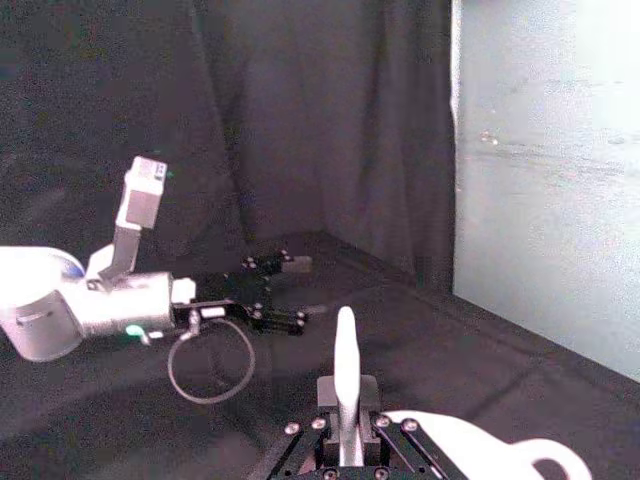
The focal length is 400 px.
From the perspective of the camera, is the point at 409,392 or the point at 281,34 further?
the point at 281,34

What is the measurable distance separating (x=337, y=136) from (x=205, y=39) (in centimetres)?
30.7

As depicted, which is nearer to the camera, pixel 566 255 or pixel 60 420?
pixel 60 420

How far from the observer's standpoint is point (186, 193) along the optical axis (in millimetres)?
759

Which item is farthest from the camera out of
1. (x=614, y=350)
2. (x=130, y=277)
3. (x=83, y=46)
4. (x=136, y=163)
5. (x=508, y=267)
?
(x=508, y=267)

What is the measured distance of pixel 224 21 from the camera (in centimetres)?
68.2

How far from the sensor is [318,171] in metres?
0.848

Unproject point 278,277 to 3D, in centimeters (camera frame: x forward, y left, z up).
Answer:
(68.7, 7.1, -6.4)

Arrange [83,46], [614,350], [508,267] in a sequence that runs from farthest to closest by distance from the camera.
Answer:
[508,267], [614,350], [83,46]

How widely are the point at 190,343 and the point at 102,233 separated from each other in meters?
0.348

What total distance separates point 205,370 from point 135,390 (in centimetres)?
7.8

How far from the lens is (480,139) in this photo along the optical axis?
80.2 cm

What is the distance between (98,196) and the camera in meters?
0.704

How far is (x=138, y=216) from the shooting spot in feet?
0.991

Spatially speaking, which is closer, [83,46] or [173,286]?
[173,286]

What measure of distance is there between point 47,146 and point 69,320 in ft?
1.449

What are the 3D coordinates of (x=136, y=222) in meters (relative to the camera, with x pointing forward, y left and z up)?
(0.306, 0.143, 0.014)

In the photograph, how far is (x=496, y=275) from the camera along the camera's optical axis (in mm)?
852

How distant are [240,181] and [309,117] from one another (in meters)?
0.190

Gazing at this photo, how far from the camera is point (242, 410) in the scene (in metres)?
0.403

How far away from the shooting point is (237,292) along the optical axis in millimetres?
397

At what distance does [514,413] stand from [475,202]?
558 millimetres

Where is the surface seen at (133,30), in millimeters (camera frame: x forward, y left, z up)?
(640, 305, 345)
